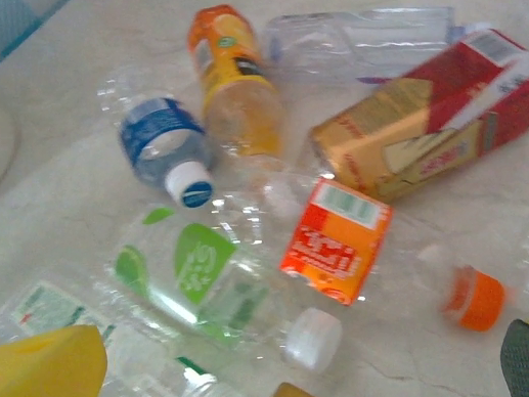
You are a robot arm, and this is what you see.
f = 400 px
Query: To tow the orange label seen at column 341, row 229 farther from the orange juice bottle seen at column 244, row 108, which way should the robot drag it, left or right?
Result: Right
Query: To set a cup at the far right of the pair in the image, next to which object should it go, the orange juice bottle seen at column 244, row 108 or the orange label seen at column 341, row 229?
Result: The orange label
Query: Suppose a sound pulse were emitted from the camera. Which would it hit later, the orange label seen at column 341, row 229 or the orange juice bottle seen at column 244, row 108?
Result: The orange juice bottle
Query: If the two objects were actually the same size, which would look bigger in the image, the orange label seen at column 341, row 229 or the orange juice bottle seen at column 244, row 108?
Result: The orange label
